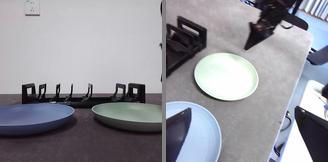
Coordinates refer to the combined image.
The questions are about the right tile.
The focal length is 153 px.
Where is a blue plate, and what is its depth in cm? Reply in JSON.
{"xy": [205, 135], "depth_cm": 36.8}
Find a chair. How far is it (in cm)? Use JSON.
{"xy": [323, 54], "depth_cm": 130.9}
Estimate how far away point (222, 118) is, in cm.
40.8
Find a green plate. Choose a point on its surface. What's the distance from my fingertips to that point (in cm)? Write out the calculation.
Where the fingertips would meet: at (243, 112), depth ≈ 13.3 cm
Green plate: at (226, 75), depth ≈ 50.7 cm
Forward = object depth − fingertip depth = 50.7 − 13.3 = 37.4 cm
Right of the fingertips ≈ -5.8 cm
Down from the fingertips ≈ -4.4 cm
Straight-line distance = √(forward² + right² + down²) = √(37.4² + (-5.8)² + (-4.4)²) = 38.1 cm
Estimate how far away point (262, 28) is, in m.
0.471
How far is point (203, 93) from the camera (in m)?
0.446
